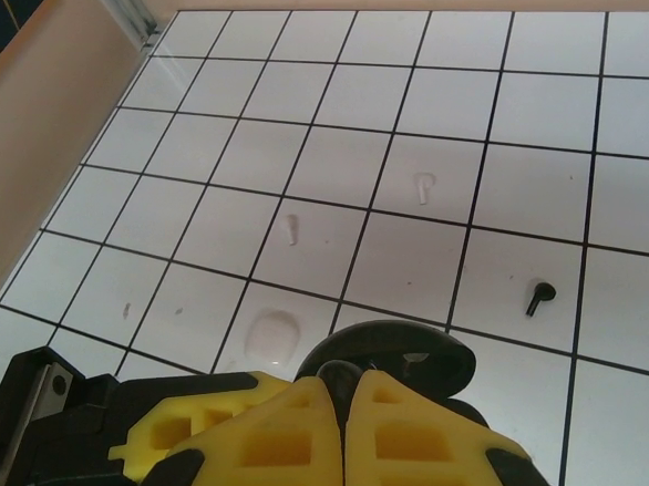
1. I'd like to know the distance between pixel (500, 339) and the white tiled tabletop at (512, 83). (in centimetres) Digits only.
28.5
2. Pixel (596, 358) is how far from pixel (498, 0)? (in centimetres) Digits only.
42.7
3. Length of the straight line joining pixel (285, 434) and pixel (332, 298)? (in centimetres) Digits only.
34.6
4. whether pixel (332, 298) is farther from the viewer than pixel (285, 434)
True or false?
True
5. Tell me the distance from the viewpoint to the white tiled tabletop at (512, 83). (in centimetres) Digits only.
47.3
